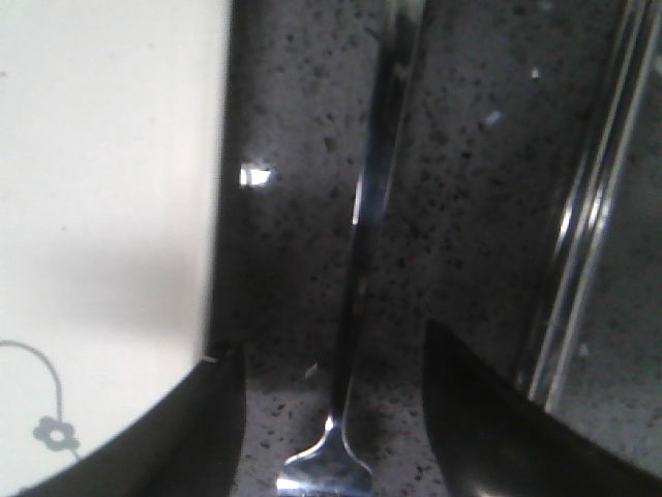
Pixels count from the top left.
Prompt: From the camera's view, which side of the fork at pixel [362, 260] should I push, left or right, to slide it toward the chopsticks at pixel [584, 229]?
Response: Left

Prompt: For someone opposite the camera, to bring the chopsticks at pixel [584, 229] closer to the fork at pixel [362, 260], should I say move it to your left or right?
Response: Right

